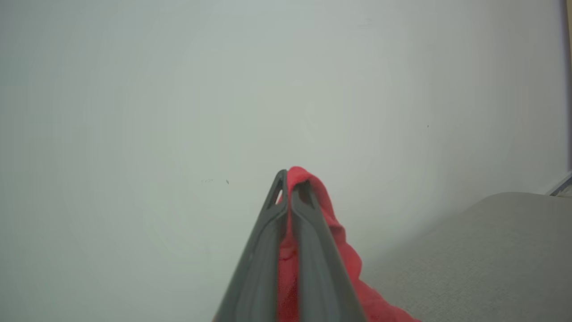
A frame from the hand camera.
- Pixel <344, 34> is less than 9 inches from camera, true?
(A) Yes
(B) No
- (B)
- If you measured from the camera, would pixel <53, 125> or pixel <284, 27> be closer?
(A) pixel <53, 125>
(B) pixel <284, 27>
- (A)
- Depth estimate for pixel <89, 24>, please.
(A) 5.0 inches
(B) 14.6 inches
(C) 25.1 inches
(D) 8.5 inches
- (B)
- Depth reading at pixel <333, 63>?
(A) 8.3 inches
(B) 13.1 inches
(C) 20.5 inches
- (C)
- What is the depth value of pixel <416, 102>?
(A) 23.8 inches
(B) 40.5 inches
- (A)
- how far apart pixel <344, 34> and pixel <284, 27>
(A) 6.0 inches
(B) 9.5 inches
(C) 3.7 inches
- (A)
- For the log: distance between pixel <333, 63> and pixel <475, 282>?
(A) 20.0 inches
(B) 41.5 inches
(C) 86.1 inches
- (A)
